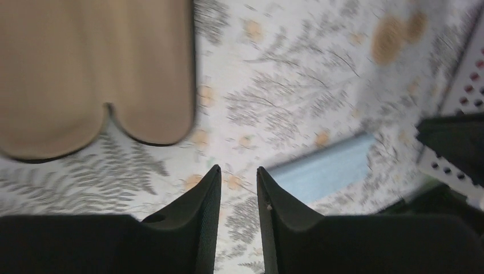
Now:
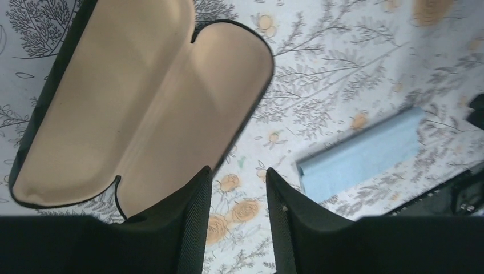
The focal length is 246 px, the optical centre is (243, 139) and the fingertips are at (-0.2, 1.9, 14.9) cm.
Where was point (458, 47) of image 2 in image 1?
[401, 87]
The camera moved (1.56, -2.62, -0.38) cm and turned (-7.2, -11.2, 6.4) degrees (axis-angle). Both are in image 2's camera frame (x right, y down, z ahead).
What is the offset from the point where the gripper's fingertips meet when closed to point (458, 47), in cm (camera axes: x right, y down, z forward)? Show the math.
In image 1: (401, 87)
Lens distortion: small
With the camera's turn undone = (401, 87) rotated by (7.2, 11.2, -6.4) degrees = (479, 17)
Disparity in y = 17 − 47 = -30 px
Pixels from centre = 17 − 139 = -122 px
Depth = (focal length × move down − pixels from centre × move ahead) / disparity = (246 × (-2.62) − (-122) × (-0.38)) / (-30) = (-644.52 − 46.36) / (-30) = -690.88 / (-30) = 23.0 cm
Right of the camera ≈ 20.4 cm
Down from the camera ≈ -8.8 cm
Offset = (right, down, depth) − fingertips = (20.4, -8.8, 23.0) − (-0.2, 1.9, 14.9) = (20.6, -10.7, 8.1) cm
Between the fingers? no
